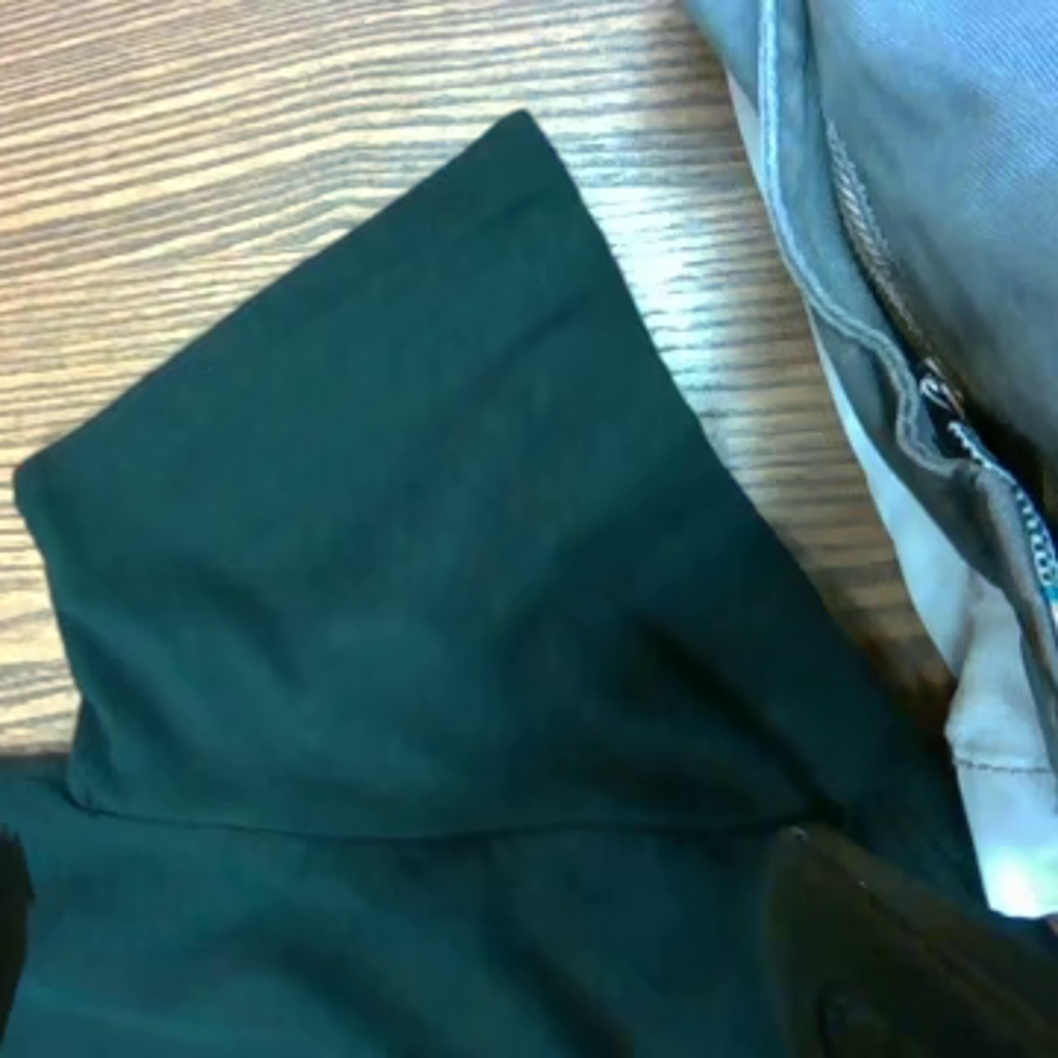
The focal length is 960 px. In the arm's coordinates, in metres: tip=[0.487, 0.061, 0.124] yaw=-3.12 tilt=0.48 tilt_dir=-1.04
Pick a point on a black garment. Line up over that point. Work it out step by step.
Black garment: pixel (480, 692)
Where the gripper would land: (532, 671)
Gap right in the picture ≈ -0.012 m
Gap up in the picture ≈ -0.005 m
Picture right, in the arm's axes = (cos(yaw), sin(yaw)) = (cos(-3.12), sin(-3.12)) = (-1.000, -0.022)
Picture up, in the arm's axes = (-sin(yaw), cos(yaw)) = (0.022, -1.000)
Move = gap right × picture right + gap up × picture up = -0.012 × (-1.000, -0.022) + (-0.005) × (0.022, -1.000) = (0.012, 0.005) m
New position = tip + move = (0.487, 0.061) + (0.012, 0.005) = (0.499, 0.066) m
Length of the move = √(0.012² + 0.005²) = 0.013 m
Already lined up (within 0.02 m)? 0.013 < 0.02, so yes
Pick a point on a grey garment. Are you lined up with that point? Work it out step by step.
Grey garment: pixel (1056, 171)
Where the gripper would land: (532, 671)
Gap right in the picture ≈ 0.065 m
Gap up in the picture ≈ 0.071 m
Picture right, in the arm's axes = (cos(yaw), sin(yaw)) = (cos(-3.12), sin(-3.12)) = (-1.000, -0.022)
Picture up, in the arm's axes = (-sin(yaw), cos(yaw)) = (0.022, -1.000)
Move = gap right × picture right + gap up × picture up = 0.065 × (-1.000, -0.022) + 0.071 × (0.022, -1.000) = (-0.063, -0.072) m
New position = tip + move = (0.487, 0.061) + (-0.063, -0.072) = (0.424, -0.011) m
Length of the move = √((-0.063)² + (-0.072)²) = 0.096 m
Lined up (within 0.02 m)? 0.096 ≥ 0.02, so no
